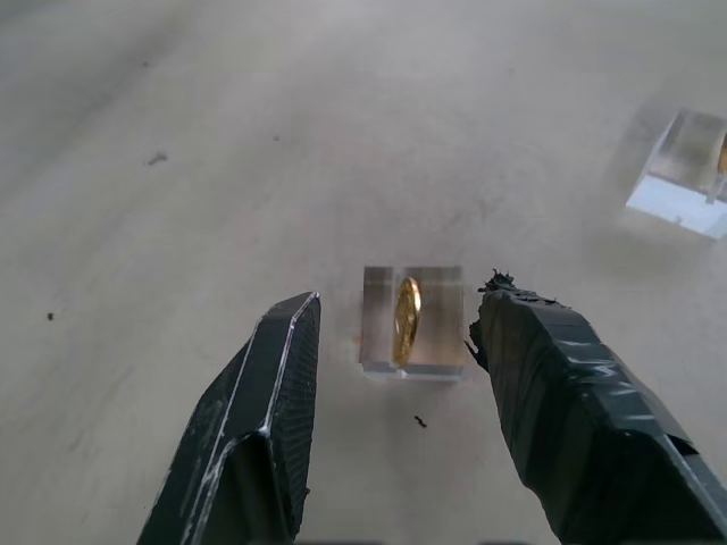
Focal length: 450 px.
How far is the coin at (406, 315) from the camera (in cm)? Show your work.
Real size ~ 2.5 cm
Opposite edges: (401, 367), (411, 277)
Size in the image = sqrt((411 - 401)**2 + (367 - 277)**2) = 91 px
Depth = focal length * real size / size in the image = 450 * 2.5 / 91 = 12.4 cm
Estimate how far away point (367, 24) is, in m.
0.207
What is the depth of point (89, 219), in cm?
16.7
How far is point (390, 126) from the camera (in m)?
0.174
